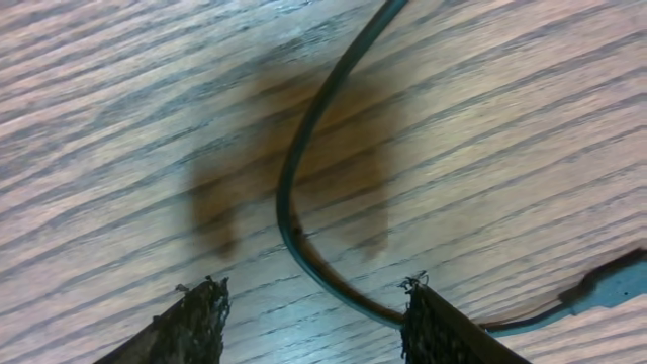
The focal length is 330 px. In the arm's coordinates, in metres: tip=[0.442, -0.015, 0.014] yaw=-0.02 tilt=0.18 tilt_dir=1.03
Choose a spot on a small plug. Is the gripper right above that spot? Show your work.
Small plug: pixel (607, 288)
Spot straight below the gripper: (315, 268)
Gap right in the picture ≈ 0.104 m
Gap up in the picture ≈ -0.009 m
Picture right, in the arm's axes = (cos(yaw), sin(yaw)) = (cos(-0.02), sin(-0.02)) = (1.000, -0.020)
Picture up, in the arm's axes = (-sin(yaw), cos(yaw)) = (0.020, 1.000)
Move = gap right × picture right + gap up × picture up = 0.104 × (1.000, -0.020) + (-0.009) × (0.020, 1.000) = (0.104, -0.011) m
Target = tip + move = (0.442, -0.015) + (0.104, -0.011) = (0.546, -0.026) m
Distance to move = √(0.104² + (-0.011)²) = 0.105 m
Lined up (within 0.02 m)? 0.105 ≥ 0.02, so no
